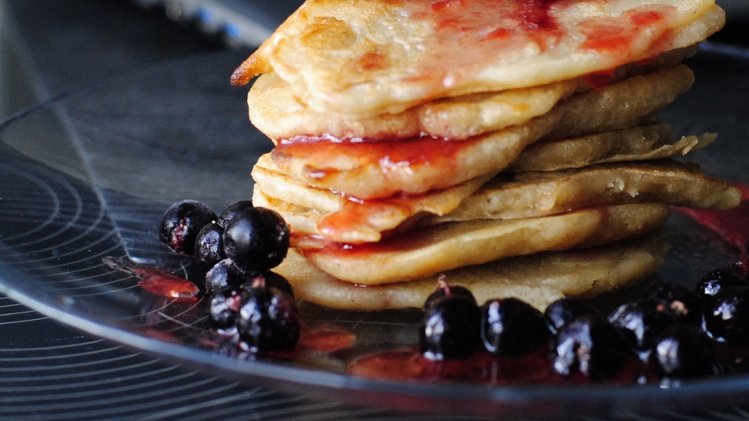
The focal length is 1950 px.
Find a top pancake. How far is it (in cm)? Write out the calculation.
Pixel: (472, 34)
Edge pixels: (232, 76), (721, 13)
Apparent span = √((721 − 232)² + (76 − 13)²) = 493 px
Real span ≈ 9.1 cm
Distance from the camera = focal length × real span / apparent span = 1950 × 9.1 / 493 = 36.0 cm
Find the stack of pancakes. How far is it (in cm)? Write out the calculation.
Pixel: (477, 135)
Edge pixels: (258, 160), (705, 140)
Apparent span = √((705 − 258)² + (160 − 140)²) = 447 px
Real span ≈ 8.1 cm
Distance from the camera = focal length × real span / apparent span = 1950 × 8.1 / 447 = 35.3 cm
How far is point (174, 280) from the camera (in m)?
0.35
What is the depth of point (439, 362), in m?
0.32
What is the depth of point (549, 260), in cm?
36.0
